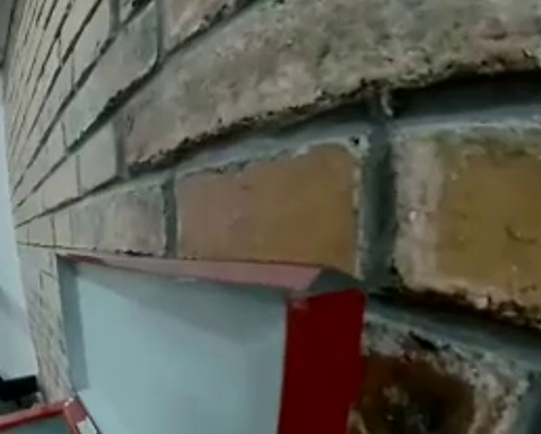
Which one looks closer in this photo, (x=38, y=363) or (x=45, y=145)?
(x=45, y=145)

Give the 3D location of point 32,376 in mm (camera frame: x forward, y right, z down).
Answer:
(988, -1015, 649)

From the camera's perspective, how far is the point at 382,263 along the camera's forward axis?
0.339 ft

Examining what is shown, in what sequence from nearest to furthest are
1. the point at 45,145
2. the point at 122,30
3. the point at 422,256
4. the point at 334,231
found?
1. the point at 422,256
2. the point at 334,231
3. the point at 122,30
4. the point at 45,145

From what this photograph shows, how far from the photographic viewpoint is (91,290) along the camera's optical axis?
0.954 feet

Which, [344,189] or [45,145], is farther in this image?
[45,145]

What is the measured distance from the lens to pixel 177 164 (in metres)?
0.179

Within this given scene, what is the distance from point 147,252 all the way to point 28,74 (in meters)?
0.615

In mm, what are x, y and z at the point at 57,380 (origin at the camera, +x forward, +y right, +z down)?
(606, -532, 398)

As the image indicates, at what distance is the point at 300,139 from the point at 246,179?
3.1cm

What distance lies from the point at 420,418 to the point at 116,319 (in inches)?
9.37

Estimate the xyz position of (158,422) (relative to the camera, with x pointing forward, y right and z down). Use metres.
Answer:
(0.174, -0.071, 0.137)

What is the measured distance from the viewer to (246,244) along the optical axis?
144 millimetres

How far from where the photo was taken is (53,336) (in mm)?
544

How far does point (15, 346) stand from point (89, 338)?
1157mm

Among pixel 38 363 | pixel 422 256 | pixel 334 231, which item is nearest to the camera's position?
pixel 422 256

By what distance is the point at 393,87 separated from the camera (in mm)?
102

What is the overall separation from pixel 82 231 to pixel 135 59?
197 mm

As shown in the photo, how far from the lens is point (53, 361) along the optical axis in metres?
0.612

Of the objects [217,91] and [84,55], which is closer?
[217,91]

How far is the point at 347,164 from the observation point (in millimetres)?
113

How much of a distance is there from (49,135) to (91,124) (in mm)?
209

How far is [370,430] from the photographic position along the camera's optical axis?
0.099m
